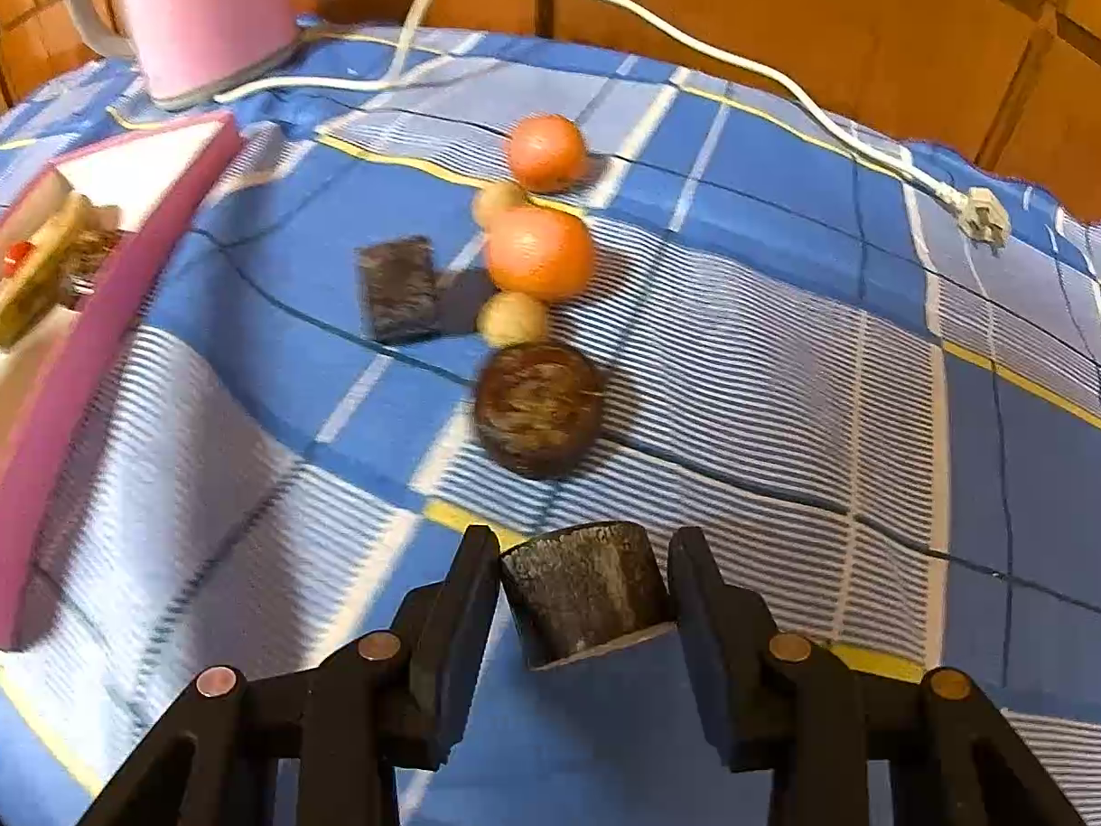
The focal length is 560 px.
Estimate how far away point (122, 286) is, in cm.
17.2
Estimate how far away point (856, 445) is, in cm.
18.5
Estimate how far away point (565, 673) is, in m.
0.133
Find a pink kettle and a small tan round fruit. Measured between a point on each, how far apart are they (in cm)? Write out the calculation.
Pink kettle: at (205, 8), depth ≈ 26.5 cm
Small tan round fruit: at (511, 318), depth ≈ 18.4 cm
Offset across the image ≈ 36.4 cm
Depth offset = 26.5 - 18.4 = 8.1 cm
Straight-line distance = sqrt(offset across the image^2 + depth offset^2) = sqrt(36.4^2 + 8.1^2) = 37.3 cm
